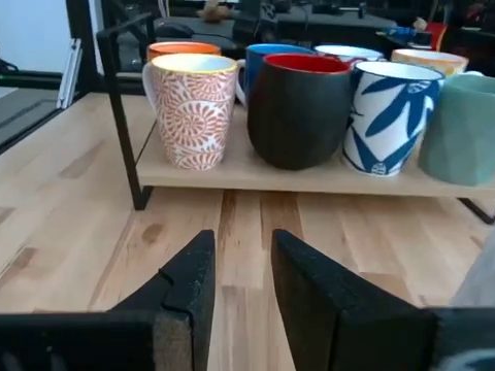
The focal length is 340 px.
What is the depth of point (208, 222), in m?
0.358
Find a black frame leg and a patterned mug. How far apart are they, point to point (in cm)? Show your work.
Black frame leg: at (141, 194), depth ≈ 36.2 cm
Patterned mug: at (190, 80), depth ≈ 29.2 cm
Difference across the image ≈ 11.6 cm
Depth difference = 36.2 - 29.2 = 7.0 cm
Distance = sqrt(difference across the image^2 + depth difference^2) = sqrt(11.6^2 + 7.0^2) = 13.5 cm
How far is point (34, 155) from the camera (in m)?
0.467
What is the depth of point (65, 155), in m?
0.472
